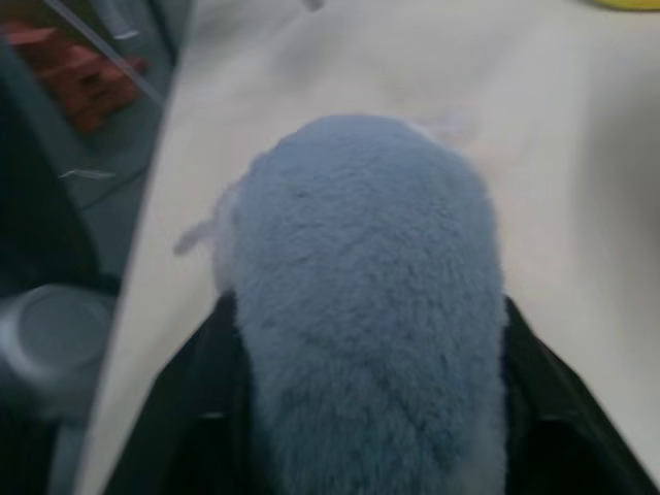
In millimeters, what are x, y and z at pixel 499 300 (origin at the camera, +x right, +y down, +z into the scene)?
(28, 9, 66)

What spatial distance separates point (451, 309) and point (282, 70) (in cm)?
24.2

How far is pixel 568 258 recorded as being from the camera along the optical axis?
0.132 metres

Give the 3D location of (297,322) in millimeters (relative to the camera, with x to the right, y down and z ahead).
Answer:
(-4, 11, 60)

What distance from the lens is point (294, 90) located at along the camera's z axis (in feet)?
0.805

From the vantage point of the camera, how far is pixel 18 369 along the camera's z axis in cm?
27.7

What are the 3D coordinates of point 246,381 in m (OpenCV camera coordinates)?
(-0.011, 0.020, 0.060)

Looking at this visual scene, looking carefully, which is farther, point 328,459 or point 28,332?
point 28,332

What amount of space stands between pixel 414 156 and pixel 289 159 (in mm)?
22

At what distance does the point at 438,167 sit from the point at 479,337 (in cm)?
2.9

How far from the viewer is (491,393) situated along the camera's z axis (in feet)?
0.200

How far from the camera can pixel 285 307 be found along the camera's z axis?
0.202 feet

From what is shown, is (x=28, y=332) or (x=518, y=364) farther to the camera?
(x=28, y=332)

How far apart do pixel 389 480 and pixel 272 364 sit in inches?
0.89

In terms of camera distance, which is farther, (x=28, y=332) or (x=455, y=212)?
(x=28, y=332)

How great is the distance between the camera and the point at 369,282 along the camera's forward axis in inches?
2.38

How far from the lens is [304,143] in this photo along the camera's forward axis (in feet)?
0.251

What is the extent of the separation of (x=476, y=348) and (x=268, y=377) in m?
0.032

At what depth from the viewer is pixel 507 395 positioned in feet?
0.201

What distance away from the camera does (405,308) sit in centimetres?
6.0

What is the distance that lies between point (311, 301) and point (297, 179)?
0.022 m
